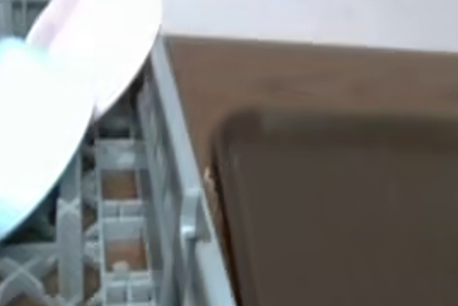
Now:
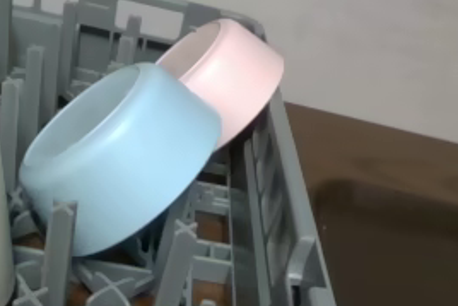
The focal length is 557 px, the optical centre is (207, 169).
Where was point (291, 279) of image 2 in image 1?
[185, 232]
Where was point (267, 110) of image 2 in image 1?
[150, 59]
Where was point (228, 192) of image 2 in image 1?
[132, 145]
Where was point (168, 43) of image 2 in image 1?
[46, 1]
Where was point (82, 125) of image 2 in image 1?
out of view
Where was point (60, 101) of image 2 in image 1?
out of view
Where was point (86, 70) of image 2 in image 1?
out of view
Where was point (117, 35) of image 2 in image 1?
out of view
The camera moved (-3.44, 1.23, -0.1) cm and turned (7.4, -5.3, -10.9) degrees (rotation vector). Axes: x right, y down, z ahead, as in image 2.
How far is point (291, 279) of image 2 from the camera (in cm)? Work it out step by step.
Match in image 1: (185, 232)
Lens distortion: small
Corrected for the turn = (185, 232) rotated by (-7.4, 5.3, 10.9) degrees = (218, 305)
Shift in x = 218 - 291 = -73 px
Pixels from centre = 218 - 207 = 11 px
Depth = (focal length * move right - pixels from centre * move ahead) / shift = (557 * (-3.44) - 11 * (-0.1)) / (-73) = (-1916.08 - (-1.1)) / (-73) = -1914.98 / (-73) = 26.2 cm
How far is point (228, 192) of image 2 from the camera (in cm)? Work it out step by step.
Match in image 1: (132, 145)
Lens distortion: small
Corrected for the turn = (132, 145) rotated by (-7.4, 5.3, 10.9) degrees = (183, 208)
Shift in x = 183 - 228 = -45 px
Pixels from centre = 183 - 207 = -24 px
Depth = (focal length * move right - pixels from centre * move ahead) / shift = (557 * (-3.44) - (-24) * (-0.1)) / (-45) = (-1916.08 - 2.4) / (-45) = -1918.48 / (-45) = 42.6 cm
